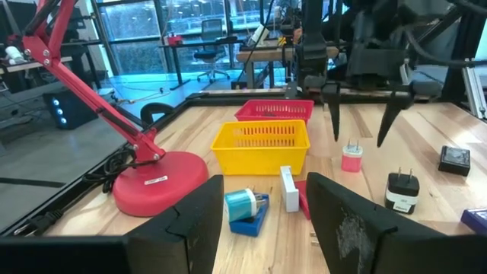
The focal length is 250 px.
(1) How should I move — left/right, up/down — so the gripper aims at the blue block at x=246, y=227 (centimeters)? Round it.
Solution: Aiming the tool tip at the blue block at x=246, y=227 without moving forward requires 1 centimeter to the left and 14 centimeters down.
(2) How much further along its pointing direction must the tool tip go to reach the level of the black plug-like cube at x=455, y=156 (centimeters)? Round it.
Solution: The approach-axis offset between the TCP and the black plug-like cube at x=455, y=156 is 25 centimeters.
(3) Is the black plug-like cube at x=455, y=156 on the left or right of the gripper as seen in the photo?
Solution: With the gripper as reference, the black plug-like cube at x=455, y=156 sits to the right.
(4) How far past the fingertips, in the pointing direction, is the yellow tray at x=262, y=152 (centimeters)? Round it.
Solution: The forward offset of the yellow tray at x=262, y=152 from the gripper's fingertips along the gripper's pointing direction is 24 centimeters.
